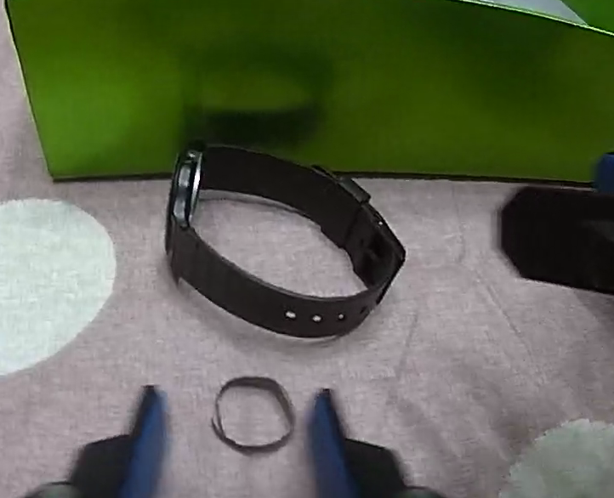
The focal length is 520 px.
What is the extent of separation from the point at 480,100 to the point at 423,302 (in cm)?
7.3

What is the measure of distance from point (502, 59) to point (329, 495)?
0.141m

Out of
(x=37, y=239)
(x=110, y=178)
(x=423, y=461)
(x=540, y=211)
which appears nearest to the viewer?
(x=540, y=211)

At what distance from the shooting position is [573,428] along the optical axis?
0.448ft

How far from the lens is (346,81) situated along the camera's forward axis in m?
0.158

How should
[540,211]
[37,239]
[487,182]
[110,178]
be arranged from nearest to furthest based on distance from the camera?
[540,211] < [37,239] < [110,178] < [487,182]

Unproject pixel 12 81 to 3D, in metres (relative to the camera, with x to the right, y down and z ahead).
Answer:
(-0.137, -0.082, 0.210)

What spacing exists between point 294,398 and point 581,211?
84 mm

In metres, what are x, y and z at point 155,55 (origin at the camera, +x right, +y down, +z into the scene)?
(-0.043, -0.057, 0.140)

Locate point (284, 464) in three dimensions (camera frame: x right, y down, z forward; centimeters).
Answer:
(-0.5, 5.2, 12.0)

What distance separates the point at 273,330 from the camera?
140 millimetres

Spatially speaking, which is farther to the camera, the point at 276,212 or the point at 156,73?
the point at 276,212

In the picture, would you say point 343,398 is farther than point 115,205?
No

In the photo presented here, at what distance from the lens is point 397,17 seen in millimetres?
142

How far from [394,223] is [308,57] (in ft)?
0.209

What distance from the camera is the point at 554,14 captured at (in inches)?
11.07

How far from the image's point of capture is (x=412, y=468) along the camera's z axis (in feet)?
0.407

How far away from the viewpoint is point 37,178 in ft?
0.559

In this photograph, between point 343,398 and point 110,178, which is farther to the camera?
point 110,178

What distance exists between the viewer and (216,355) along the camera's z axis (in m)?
0.137

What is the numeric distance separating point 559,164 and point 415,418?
0.427 feet

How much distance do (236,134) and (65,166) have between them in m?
0.060

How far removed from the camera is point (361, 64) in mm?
154
